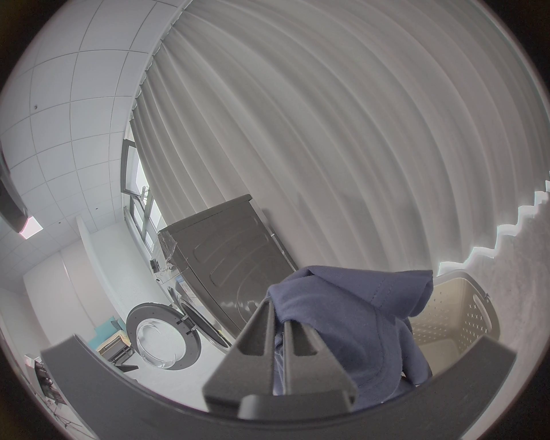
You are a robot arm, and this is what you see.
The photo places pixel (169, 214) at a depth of 1350 millimeters.
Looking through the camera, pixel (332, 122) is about 512 millimeters away.
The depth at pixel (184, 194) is 1116 millimeters.
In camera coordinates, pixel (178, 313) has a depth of 626 millimeters.
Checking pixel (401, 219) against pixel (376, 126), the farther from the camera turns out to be pixel (401, 219).
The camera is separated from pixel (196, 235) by 405 millimeters.
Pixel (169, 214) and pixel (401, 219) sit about 1851 millimeters from each other.
